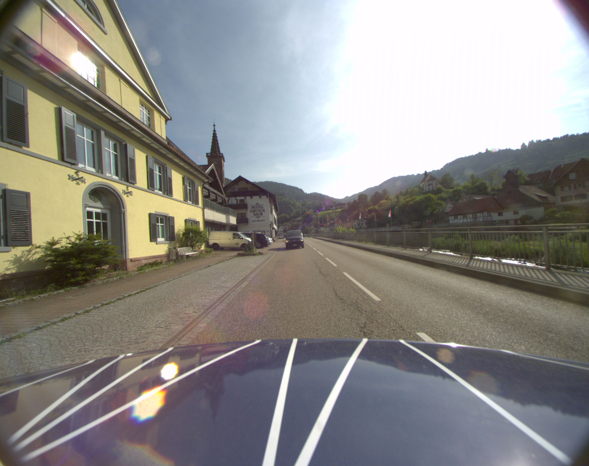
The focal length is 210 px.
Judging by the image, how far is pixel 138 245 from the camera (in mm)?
10314

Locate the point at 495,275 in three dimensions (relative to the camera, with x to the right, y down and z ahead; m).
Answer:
(6.02, 1.20, 6.23)

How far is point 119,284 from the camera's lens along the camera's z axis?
7428 millimetres

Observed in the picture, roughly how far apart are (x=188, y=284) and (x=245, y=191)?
36.0 metres

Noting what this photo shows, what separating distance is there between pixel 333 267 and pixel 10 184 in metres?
11.0

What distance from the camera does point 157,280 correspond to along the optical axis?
7814 millimetres

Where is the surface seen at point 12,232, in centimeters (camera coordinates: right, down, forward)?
(-782, -8, 570)

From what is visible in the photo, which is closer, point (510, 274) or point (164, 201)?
point (510, 274)

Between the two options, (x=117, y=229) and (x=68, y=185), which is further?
(x=117, y=229)

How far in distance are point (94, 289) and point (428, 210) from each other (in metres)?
91.2

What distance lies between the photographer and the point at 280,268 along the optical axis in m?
10.1

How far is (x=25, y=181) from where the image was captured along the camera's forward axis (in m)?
6.06

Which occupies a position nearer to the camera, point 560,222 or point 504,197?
point 560,222

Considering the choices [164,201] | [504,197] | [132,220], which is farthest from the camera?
[504,197]

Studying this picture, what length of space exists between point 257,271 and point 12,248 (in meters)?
7.27

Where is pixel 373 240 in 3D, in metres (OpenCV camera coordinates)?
(6.80, 0.43, 18.13)

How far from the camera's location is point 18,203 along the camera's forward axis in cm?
582

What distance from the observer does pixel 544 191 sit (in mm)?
77387

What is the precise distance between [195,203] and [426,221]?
8448 centimetres

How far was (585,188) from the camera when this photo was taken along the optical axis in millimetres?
50858

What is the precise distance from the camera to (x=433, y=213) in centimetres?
7891

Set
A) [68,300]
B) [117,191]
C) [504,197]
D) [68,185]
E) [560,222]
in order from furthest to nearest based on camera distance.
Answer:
[504,197] → [560,222] → [117,191] → [68,185] → [68,300]

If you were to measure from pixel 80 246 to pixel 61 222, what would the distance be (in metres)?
1.38
